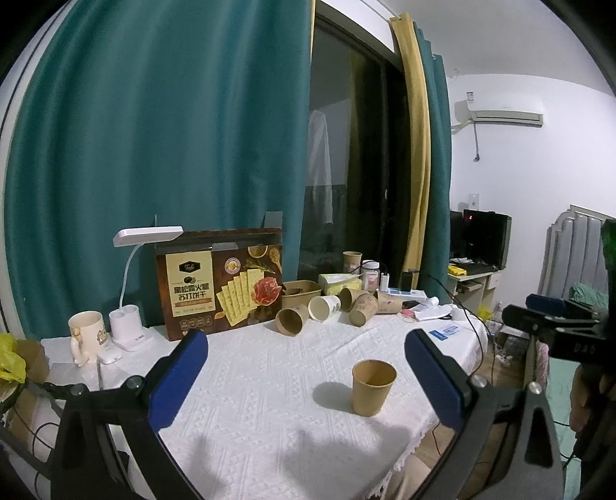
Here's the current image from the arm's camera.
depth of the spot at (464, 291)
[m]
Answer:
Approx. 1.24 meters
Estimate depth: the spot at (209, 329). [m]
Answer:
Approx. 0.55 meters
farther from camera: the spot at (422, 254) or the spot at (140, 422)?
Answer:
The spot at (422, 254)
